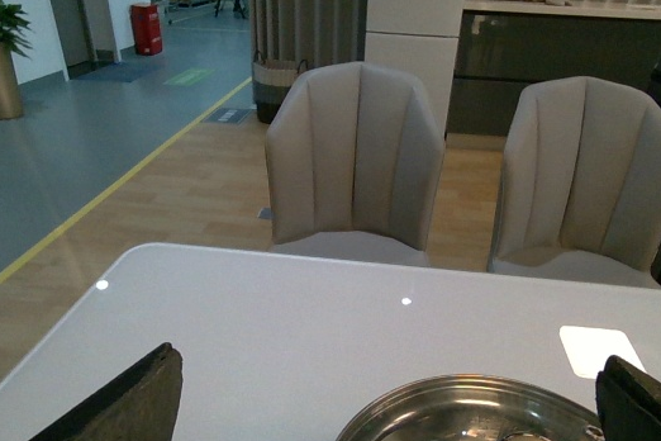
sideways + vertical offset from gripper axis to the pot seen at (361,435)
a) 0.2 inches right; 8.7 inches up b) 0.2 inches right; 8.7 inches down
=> b
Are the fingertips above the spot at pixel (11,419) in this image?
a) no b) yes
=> b
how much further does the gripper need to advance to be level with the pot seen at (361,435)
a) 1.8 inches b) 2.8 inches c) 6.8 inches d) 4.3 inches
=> c
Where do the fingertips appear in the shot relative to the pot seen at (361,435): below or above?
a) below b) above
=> b
